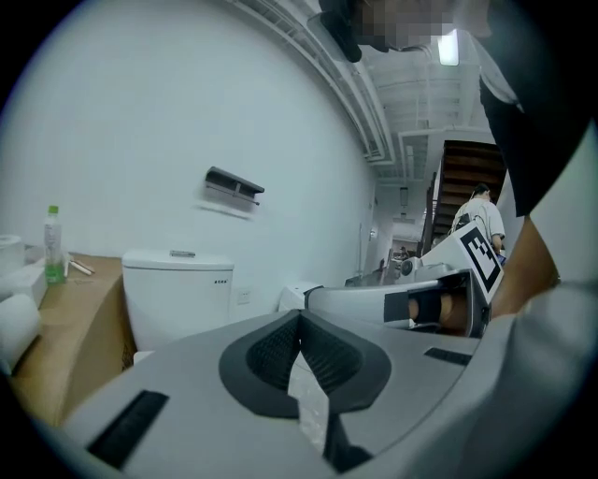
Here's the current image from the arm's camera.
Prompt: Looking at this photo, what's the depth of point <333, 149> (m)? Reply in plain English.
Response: Along the camera's viewing axis, point <333, 149> is 1.339 m out.

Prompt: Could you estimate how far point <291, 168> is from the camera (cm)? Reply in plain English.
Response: The camera is separated from point <291, 168> by 95.7 cm.

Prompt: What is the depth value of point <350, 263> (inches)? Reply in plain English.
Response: From the lens, point <350, 263> is about 81.3 in away.

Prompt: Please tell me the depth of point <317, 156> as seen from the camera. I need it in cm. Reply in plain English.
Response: From the viewpoint of this photo, point <317, 156> is 115.5 cm away.

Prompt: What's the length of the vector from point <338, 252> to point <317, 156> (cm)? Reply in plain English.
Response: The direct distance between point <338, 252> and point <317, 156> works out to 108.9 cm.

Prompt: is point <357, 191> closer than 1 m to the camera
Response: no

